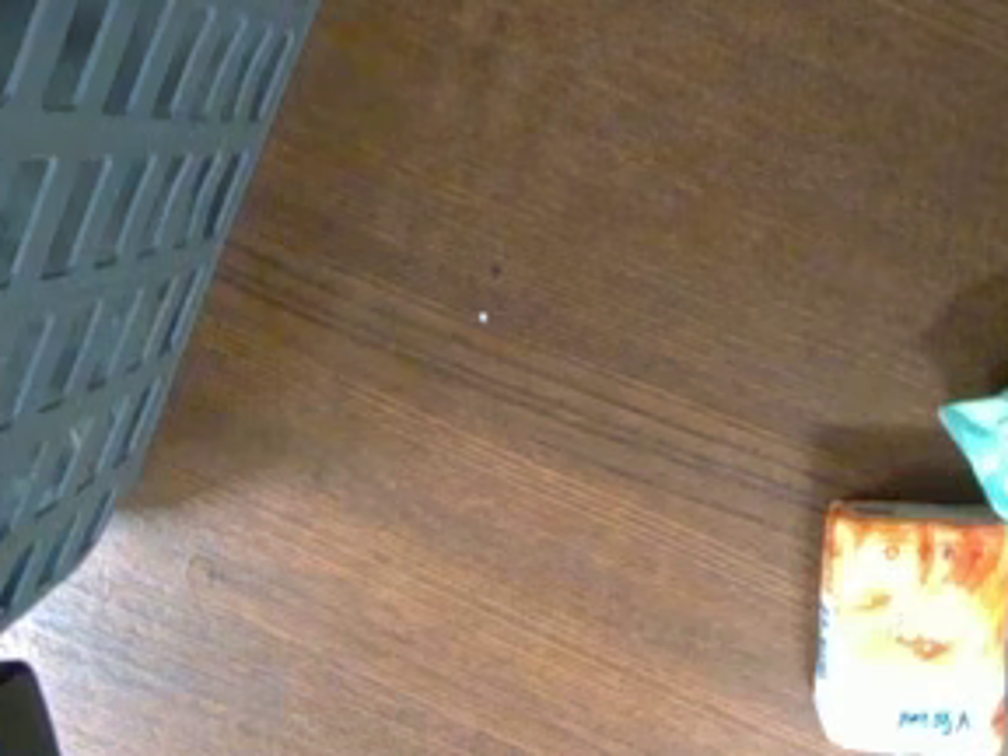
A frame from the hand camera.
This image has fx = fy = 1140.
Does the small orange box seen at 918,561 measure less than 3 cm from side to side?
No

From the camera, how far is the small orange box seen at 918,561, in cm?
34.2 cm

